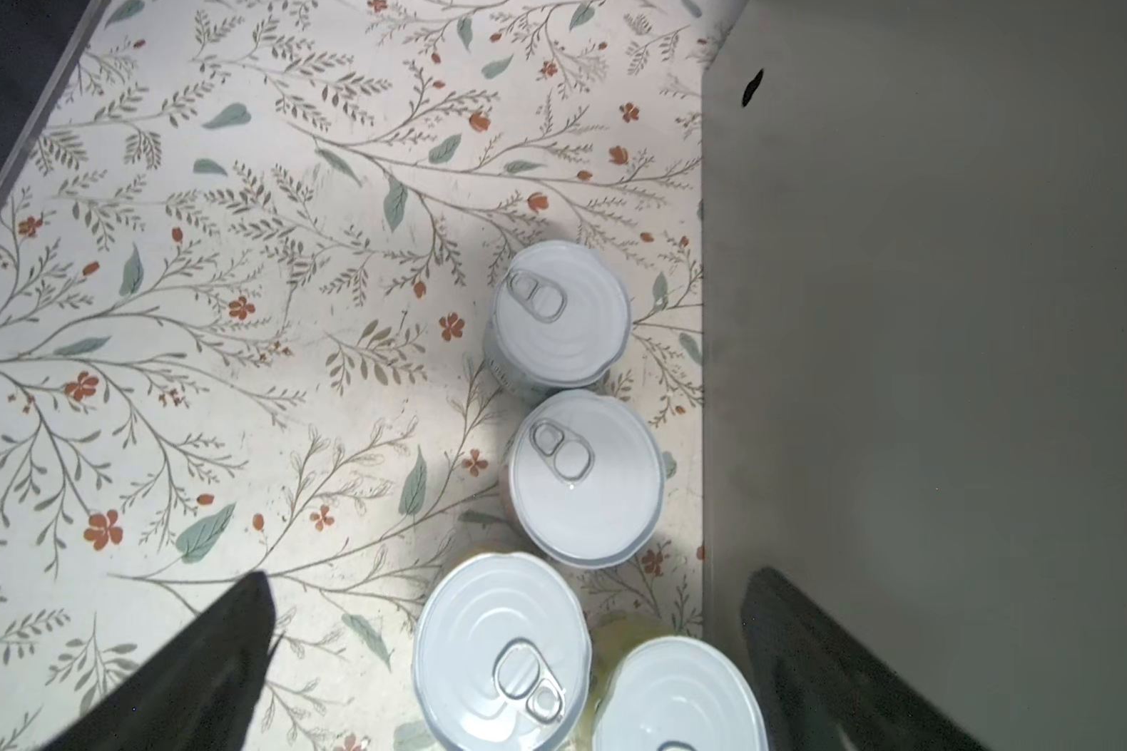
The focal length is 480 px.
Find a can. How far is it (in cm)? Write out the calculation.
Pixel: (501, 636)
Endpoints: (414, 651), (590, 651)
Span in pixels = 590 − 414 = 176 px
Real span ≈ 7.4 cm
Depth = focal length × real span ÷ span in pixels = 480 × 7.4 ÷ 176 = 20.2 cm
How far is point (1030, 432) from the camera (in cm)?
12.7
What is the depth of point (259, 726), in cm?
23.2
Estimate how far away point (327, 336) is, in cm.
29.4
